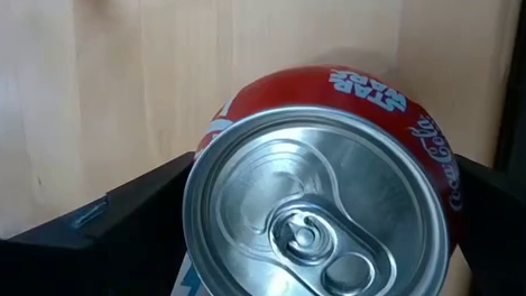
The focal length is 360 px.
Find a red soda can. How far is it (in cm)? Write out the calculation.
Pixel: (323, 200)
Edges: (186, 186), (458, 186)
Size in the image = 458 - 186 = 272 px
True size ~ 6.1 cm
Distance = focal length * true size / size in the image = 360 * 6.1 / 272 = 8.1 cm
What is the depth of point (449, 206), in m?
0.08
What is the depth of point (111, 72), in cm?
22.4
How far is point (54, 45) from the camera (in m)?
0.23
